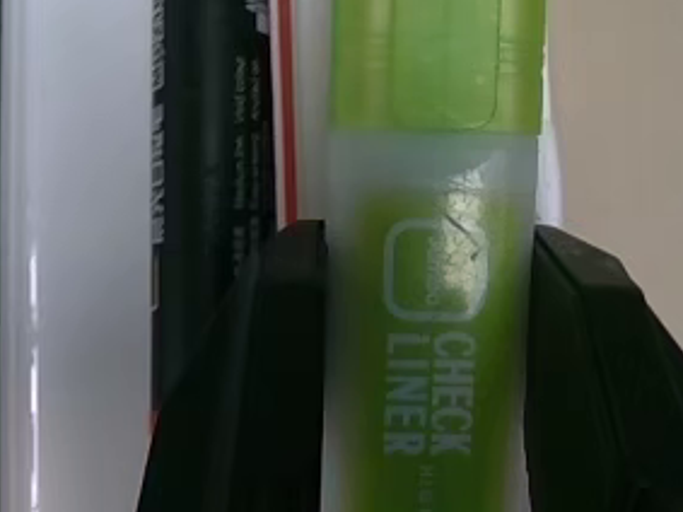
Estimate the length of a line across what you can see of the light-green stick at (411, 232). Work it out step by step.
True size ≈ 2.3 cm
Endpoints: (326, 229), (531, 237)
Size in pixels = sqrt((531 - 326)^2 + (237 - 229)^2) = 205 px
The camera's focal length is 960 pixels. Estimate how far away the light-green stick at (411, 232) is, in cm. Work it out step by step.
Depth = focal length * true size / size in pixels = 960 * 2.3 / 205 = 10.8 cm
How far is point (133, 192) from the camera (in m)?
0.149
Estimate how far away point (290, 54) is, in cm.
14.3
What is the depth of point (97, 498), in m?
0.144
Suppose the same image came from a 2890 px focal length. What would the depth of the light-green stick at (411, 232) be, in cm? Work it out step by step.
Depth = focal length * true size / size in pixels = 2890 * 2.3 / 205 = 32.4 cm
